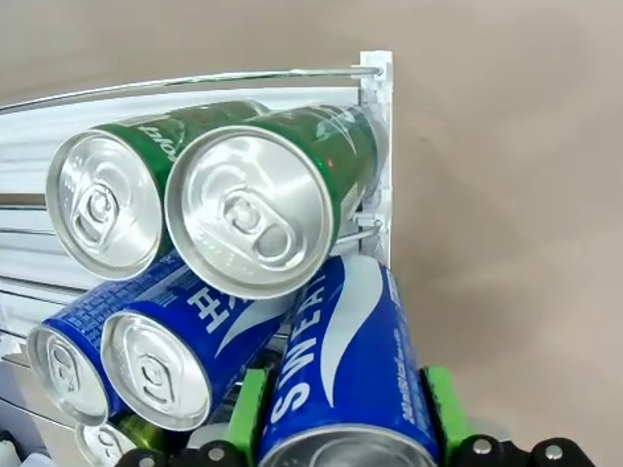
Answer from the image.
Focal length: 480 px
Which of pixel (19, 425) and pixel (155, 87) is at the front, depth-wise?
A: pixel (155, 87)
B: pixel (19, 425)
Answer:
A
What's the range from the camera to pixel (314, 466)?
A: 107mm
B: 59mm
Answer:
A
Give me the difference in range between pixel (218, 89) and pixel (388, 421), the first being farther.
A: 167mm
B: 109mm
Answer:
A
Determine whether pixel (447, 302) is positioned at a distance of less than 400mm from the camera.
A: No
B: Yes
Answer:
B
